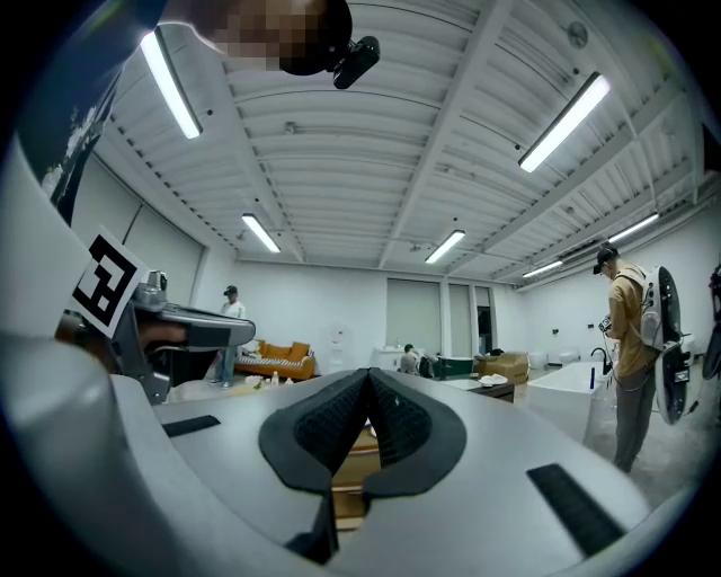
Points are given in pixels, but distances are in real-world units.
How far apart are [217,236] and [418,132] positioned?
4.147 m

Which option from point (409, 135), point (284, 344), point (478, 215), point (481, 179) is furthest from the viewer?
point (284, 344)

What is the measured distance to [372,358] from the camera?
11.838ft

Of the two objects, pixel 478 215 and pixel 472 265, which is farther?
pixel 472 265

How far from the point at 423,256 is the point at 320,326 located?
2.756 metres

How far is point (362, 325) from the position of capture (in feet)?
12.379

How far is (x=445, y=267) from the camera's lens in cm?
416.2

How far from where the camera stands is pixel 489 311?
4.470m

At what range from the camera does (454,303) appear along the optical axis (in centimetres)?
432.0

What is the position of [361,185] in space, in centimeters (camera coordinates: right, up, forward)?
(-10.0, 124.5, 187.5)

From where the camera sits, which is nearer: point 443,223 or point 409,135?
point 409,135

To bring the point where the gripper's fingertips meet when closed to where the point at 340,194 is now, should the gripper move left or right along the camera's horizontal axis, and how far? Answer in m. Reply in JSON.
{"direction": "left", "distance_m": 0.363}

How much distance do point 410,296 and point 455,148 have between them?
3.309m

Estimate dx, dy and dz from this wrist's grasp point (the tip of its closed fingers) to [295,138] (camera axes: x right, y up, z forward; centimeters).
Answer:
(-69.9, 149.7, 114.0)

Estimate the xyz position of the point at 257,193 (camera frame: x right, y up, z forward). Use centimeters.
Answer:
(-138.1, 117.8, 172.6)

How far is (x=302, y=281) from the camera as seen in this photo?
12.643 ft

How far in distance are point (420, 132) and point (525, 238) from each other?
2.859 metres

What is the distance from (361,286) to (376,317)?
79.8cm

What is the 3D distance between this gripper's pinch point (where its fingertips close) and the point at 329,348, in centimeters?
377.9

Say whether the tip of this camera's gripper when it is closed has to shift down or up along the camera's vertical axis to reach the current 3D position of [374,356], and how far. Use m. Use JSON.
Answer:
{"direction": "down", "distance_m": 1.454}

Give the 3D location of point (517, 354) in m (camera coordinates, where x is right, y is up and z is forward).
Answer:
(3.054, -1.358, 2.734)

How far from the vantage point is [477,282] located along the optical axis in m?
4.465

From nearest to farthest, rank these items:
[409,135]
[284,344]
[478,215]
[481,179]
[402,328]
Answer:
[409,135] → [481,179] → [478,215] → [284,344] → [402,328]

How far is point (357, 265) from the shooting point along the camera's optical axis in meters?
3.953

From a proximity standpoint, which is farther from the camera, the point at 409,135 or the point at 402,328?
the point at 402,328

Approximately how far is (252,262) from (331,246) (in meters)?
2.203

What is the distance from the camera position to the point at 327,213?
2.423 m
